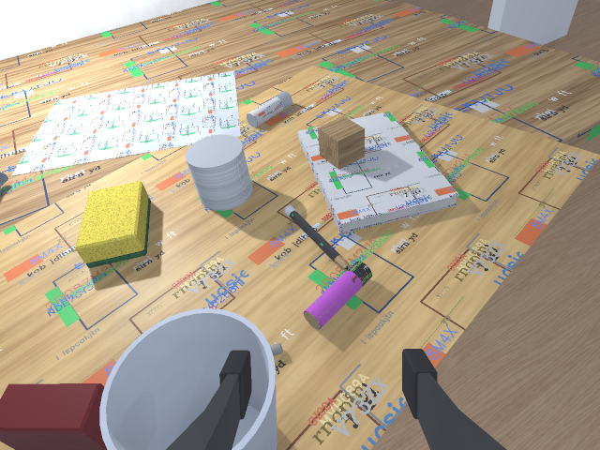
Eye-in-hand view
how much further back is the point at <534, 253> compared to the battery near <337, 294>
(a) 405 mm (b) 869 mm (c) 1864 mm
=> b
whats closer to the camera the book near <379, 177> or the block near <52, 416>
(a) the book (b) the block
=> b
Distance of the pencil near <316, 236> from the lens?
(a) 1772 mm (b) 820 mm (c) 380 mm
=> c
The block near <52, 416> to the point at <565, 396>, how far?
(a) 1018 mm (b) 544 mm
=> a
In this picture, how far from the camera is the cup near <187, 382>?
(a) 71 mm (b) 254 mm (c) 38 mm (d) 134 mm
=> b
